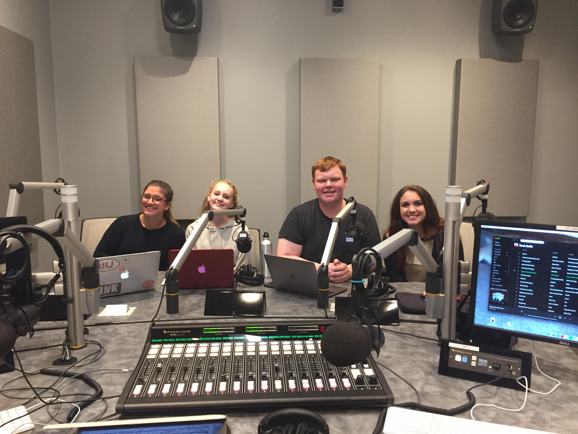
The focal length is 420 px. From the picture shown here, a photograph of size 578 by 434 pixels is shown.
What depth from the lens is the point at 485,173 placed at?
3.57 m

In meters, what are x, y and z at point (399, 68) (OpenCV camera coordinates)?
(0.93, -1.25, 3.55)

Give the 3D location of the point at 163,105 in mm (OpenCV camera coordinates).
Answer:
(-1013, -898, 3383)

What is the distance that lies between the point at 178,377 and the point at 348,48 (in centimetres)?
313

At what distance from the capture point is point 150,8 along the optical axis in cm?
339

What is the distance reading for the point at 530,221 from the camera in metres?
3.85

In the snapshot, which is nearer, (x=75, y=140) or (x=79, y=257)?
(x=79, y=257)

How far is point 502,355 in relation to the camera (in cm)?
116

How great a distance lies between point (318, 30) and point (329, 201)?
5.63ft

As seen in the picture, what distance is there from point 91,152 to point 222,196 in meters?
1.56

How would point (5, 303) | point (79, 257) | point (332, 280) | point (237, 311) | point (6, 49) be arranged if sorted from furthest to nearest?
point (6, 49), point (332, 280), point (237, 311), point (79, 257), point (5, 303)

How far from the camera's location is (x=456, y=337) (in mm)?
1384

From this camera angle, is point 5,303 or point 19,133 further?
point 19,133

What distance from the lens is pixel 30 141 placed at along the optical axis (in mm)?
3096

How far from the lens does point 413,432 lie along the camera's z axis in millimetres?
925

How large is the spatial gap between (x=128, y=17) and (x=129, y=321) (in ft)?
9.05

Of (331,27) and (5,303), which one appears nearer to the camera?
(5,303)

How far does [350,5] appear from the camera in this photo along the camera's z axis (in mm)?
3463

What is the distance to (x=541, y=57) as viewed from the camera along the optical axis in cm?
359

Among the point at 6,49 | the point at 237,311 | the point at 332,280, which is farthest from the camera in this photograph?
the point at 6,49

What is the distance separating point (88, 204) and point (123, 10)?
5.25 ft

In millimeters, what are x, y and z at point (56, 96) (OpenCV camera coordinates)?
(-1910, -991, 3449)

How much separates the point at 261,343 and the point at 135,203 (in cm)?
268
